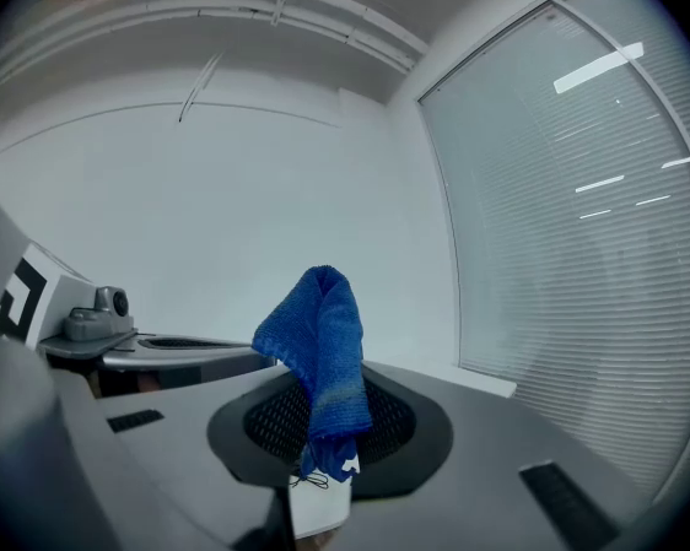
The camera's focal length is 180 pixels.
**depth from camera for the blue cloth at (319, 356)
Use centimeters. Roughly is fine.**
9 centimeters

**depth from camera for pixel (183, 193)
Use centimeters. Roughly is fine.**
57 centimeters

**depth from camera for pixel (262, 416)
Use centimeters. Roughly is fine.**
6 centimeters

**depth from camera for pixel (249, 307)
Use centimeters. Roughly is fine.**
68 centimeters

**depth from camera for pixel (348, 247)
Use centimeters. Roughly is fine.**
90 centimeters

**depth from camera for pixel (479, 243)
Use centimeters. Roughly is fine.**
75 centimeters

